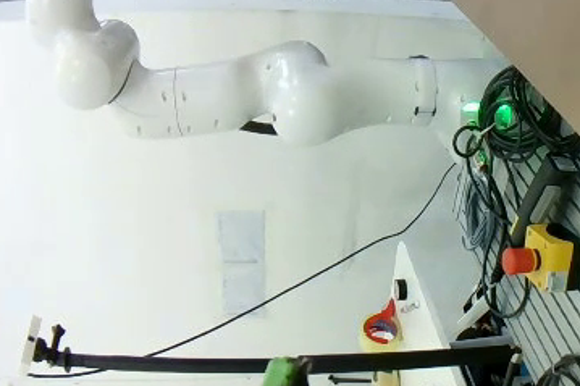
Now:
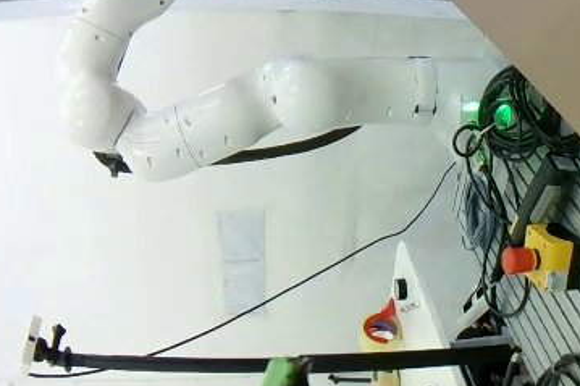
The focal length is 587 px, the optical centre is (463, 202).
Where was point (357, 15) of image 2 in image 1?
[358, 15]
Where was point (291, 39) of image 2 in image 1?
[291, 39]
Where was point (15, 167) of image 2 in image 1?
[15, 167]
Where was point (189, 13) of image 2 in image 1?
[190, 13]
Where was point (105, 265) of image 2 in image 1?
[105, 265]
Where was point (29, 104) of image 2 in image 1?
[29, 104]
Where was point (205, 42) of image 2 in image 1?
[206, 42]
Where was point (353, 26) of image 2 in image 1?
[353, 26]
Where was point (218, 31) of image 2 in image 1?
[219, 31]
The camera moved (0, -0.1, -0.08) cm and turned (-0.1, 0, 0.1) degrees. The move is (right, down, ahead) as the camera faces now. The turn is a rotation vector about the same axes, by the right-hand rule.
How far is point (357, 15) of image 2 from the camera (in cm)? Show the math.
In image 1: (358, 15)
Lens distortion: too large to triangulate
Depth by eye ≈ 111.5 cm
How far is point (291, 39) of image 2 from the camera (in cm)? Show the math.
In image 1: (291, 39)
Lens distortion: too large to triangulate
Depth by eye ≈ 112.1 cm
